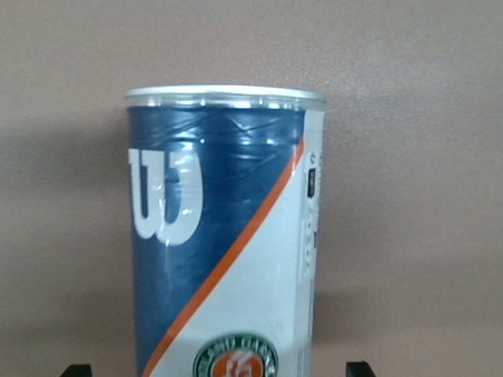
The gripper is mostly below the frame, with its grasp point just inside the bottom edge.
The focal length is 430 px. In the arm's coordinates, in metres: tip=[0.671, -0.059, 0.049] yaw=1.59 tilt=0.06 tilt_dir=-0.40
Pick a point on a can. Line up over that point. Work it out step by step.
Can: pixel (225, 157)
Going straight down, the gripper lands at: (220, 370)
Error right in the image ≈ 0.006 m
Error up in the image ≈ 0.082 m
Image right, in the arm's axes = (cos(yaw), sin(yaw)) = (cos(1.59), sin(1.59)) = (-0.019, 1.000)
Image up, in the arm's axes = (-sin(yaw), cos(yaw)) = (-1.000, -0.019)
Move = error right * image right + error up * image up = 0.006 * (-0.019, 1.000) + 0.082 * (-1.000, -0.019) = (-0.082, 0.004) m
New position = tip + move = (0.671, -0.059) + (-0.082, 0.004) = (0.589, -0.055) m
Distance to move = sqrt((-0.082)^2 + 0.004^2) = 0.082 m
Lined up to begin with (within 0.02 m)? 0.082 >= 0.02, so no
